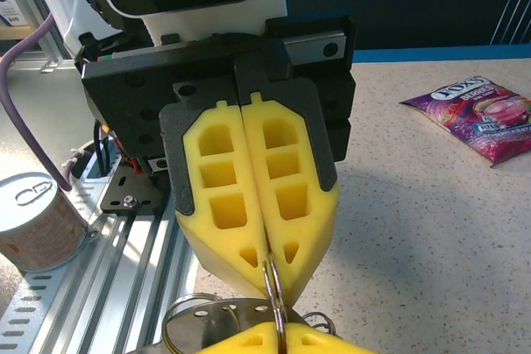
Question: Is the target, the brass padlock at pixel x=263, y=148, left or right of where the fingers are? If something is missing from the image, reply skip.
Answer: skip

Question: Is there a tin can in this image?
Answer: Yes.

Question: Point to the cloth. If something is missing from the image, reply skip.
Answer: skip

